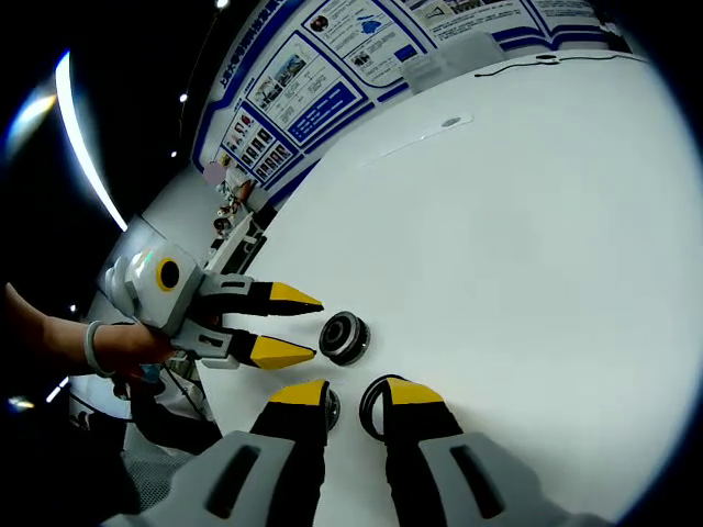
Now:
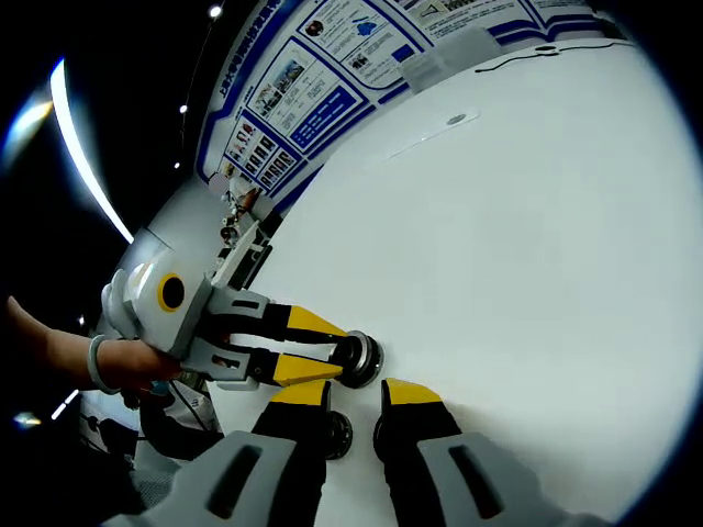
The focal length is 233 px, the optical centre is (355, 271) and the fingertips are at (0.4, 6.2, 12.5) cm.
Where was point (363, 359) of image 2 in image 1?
[350, 339]
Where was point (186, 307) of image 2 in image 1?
[180, 289]
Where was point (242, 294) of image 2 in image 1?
[230, 277]
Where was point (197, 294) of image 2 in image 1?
[189, 279]
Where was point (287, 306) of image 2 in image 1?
[269, 283]
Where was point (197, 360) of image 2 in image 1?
[185, 338]
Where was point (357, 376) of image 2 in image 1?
[343, 353]
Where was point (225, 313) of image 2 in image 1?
[215, 293]
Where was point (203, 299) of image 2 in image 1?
[195, 284]
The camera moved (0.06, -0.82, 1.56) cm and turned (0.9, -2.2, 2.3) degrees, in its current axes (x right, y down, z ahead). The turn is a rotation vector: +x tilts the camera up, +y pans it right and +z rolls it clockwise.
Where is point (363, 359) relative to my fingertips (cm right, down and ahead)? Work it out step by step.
Same point in image 1: (350, 339)
Lens distortion: too large to triangulate
Depth by eye ≈ 15.3 cm
Right of the camera ≈ 0.5 cm
Down from the camera ≈ 6.1 cm
Offset = (right, down, depth) − fingertips = (0.5, 6.1, 15.3) − (0.4, 6.2, 12.5) = (0.1, -0.1, 2.8) cm
Between the fingers? no
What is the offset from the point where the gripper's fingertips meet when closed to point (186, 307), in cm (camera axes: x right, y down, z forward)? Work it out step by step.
Same point in image 1: (180, 289)
Lens distortion: too large to triangulate
Depth by eye ≈ 13.6 cm
Right of the camera ≈ -12.4 cm
Down from the camera ≈ 2.7 cm
Offset = (right, down, depth) − fingertips = (-12.4, 2.7, 13.6) − (0.4, 6.2, 12.5) = (-12.8, -3.5, 1.1) cm
Between the fingers? no
